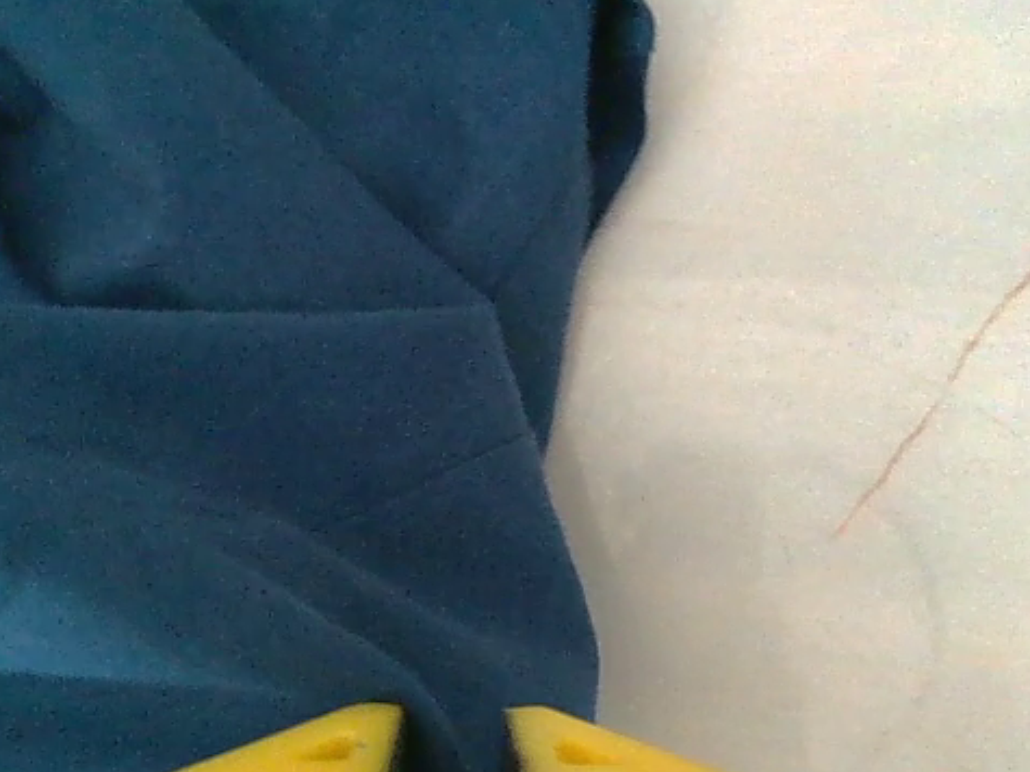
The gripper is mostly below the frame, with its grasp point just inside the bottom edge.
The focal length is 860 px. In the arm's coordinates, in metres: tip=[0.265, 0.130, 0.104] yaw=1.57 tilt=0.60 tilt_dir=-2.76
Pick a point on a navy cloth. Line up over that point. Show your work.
Navy cloth: at (172, 235)
Going straight down, the gripper lands at: (456, 747)
Error right in the picture ≈ -0.062 m
Error up in the picture ≈ 0.075 m
Picture right, in the arm's axes = (cos(yaw), sin(yaw)) = (cos(1.57), sin(1.57)) = (0.001, 1.000)
Picture up, in the arm's axes = (-sin(yaw), cos(yaw)) = (-1.000, 0.001)
Move = error right × picture right + error up × picture up = -0.062 × (0.001, 1.000) + 0.075 × (-1.000, 0.001) = (-0.075, -0.062) m
New position = tip + move = (0.265, 0.130) + (-0.075, -0.062) = (0.190, 0.068) m
Distance to move = √((-0.075)² + (-0.062)²) = 0.097 m
Lined up before the move (within 0.02 m)? 0.097 ≥ 0.02, so no
